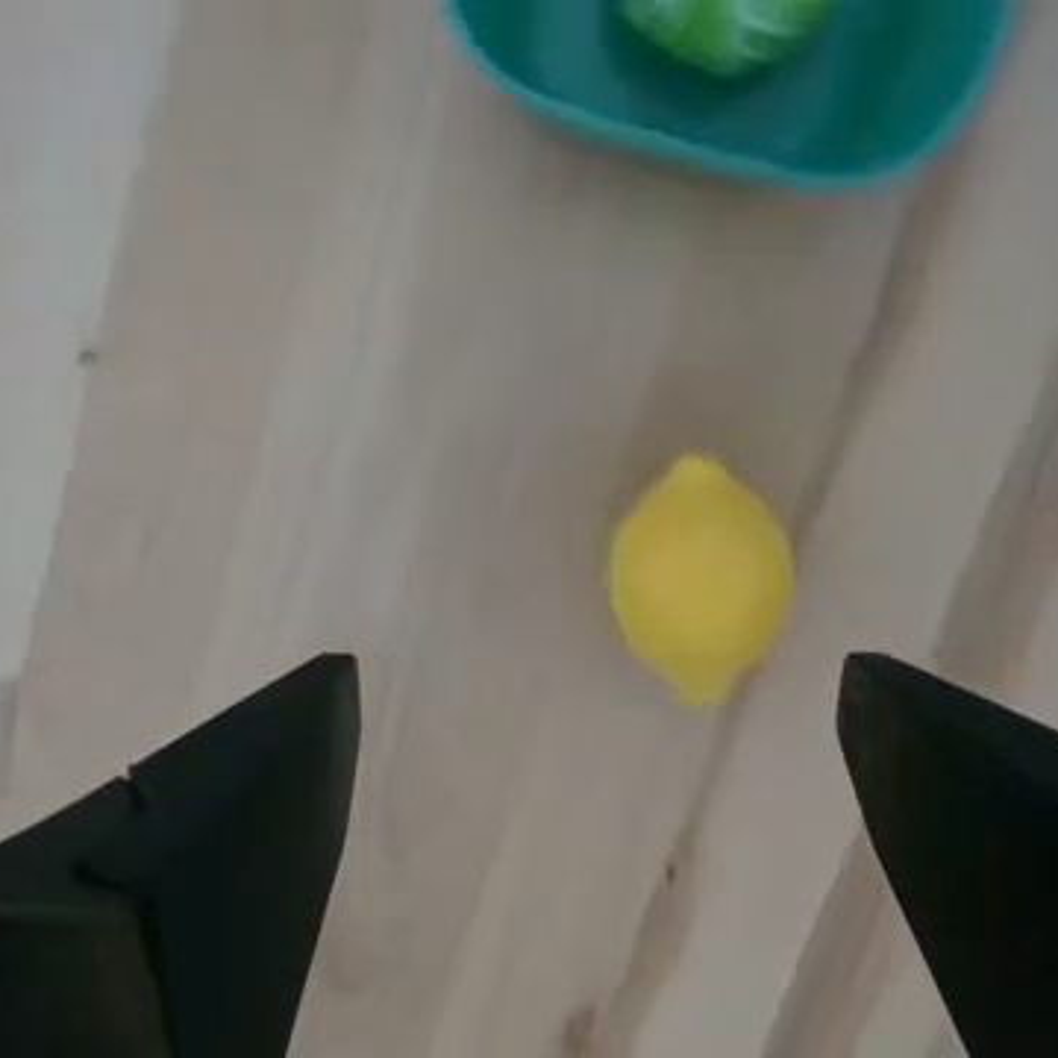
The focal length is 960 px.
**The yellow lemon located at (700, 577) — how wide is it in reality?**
4.6 cm

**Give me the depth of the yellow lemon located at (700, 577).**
21.2 cm

